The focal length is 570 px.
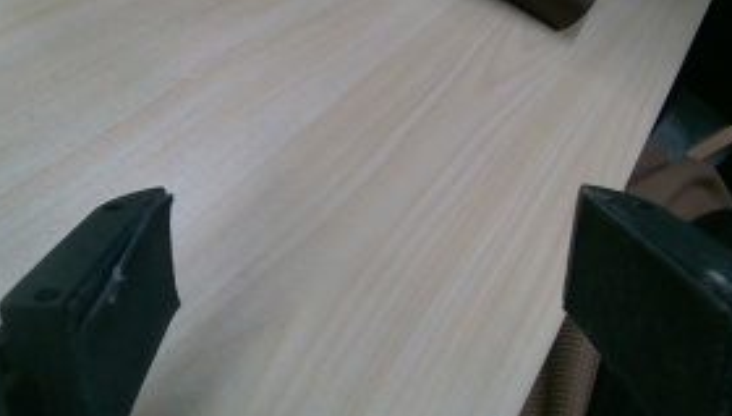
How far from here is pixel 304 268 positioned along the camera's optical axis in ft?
0.547

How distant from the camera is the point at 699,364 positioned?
0.072m

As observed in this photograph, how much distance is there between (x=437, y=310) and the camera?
17.9 cm

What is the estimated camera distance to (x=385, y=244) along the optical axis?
18.3cm

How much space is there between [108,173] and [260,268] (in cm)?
5.1

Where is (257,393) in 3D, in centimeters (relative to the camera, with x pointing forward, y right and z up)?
(14.5, -2.8, -4.7)

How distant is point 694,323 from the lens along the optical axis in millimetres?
73

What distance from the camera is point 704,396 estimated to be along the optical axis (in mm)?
72

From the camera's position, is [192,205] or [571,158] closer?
[192,205]

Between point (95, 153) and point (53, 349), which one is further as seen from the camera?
point (95, 153)

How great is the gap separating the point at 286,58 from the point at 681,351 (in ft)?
0.533

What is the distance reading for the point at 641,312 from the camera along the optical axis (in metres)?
0.082

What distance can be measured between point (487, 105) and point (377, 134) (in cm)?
5.9

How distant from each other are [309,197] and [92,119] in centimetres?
6.9

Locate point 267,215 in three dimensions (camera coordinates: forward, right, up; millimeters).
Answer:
(170, -30, -2)

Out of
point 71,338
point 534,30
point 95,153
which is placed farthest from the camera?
point 534,30

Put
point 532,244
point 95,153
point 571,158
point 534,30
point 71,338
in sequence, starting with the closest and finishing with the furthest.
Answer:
point 71,338, point 95,153, point 532,244, point 571,158, point 534,30

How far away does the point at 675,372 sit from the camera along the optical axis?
77 mm

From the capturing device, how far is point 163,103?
6.80 inches

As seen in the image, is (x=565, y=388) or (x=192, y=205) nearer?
(x=192, y=205)

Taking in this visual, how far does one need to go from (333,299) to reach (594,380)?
0.486 ft

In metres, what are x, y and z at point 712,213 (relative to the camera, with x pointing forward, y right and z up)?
(0.358, 0.206, -0.003)

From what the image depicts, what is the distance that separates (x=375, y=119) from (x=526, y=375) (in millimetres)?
99
